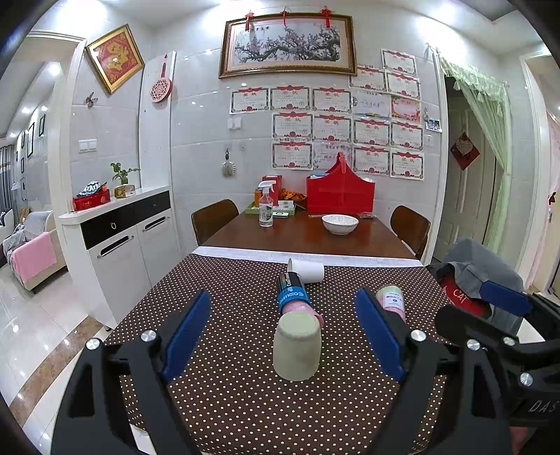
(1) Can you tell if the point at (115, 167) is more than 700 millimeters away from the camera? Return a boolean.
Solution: true
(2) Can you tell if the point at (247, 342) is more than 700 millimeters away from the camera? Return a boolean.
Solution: false
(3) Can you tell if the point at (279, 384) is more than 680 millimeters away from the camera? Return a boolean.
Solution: false
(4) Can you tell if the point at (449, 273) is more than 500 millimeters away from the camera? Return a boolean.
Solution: true
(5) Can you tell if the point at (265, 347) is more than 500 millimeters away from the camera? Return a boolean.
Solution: false
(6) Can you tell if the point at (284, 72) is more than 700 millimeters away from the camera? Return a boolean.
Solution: true
